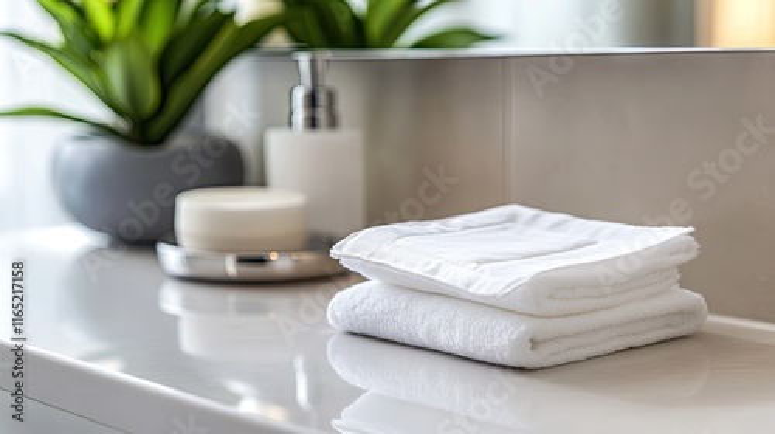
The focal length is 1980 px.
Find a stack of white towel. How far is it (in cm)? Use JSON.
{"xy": [520, 285], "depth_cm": 116.5}
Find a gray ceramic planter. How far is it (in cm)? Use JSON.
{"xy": [138, 180], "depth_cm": 157.2}
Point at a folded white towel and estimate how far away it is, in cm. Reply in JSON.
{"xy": [510, 327], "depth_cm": 117.3}
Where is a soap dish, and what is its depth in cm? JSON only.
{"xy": [248, 262], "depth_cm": 143.3}
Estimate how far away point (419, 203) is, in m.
1.52
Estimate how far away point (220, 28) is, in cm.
160.4
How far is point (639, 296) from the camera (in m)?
1.22
